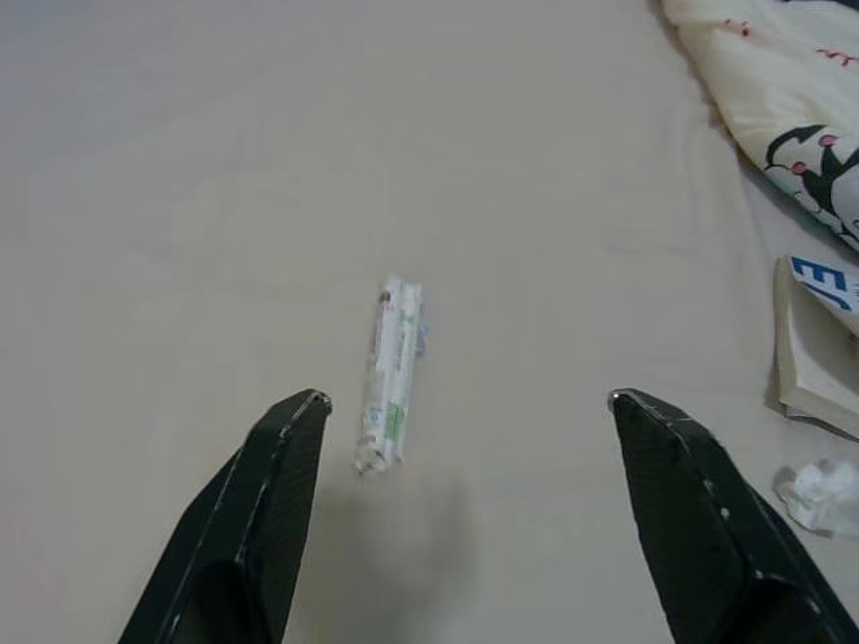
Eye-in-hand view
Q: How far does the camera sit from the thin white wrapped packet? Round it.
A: 0.36 m
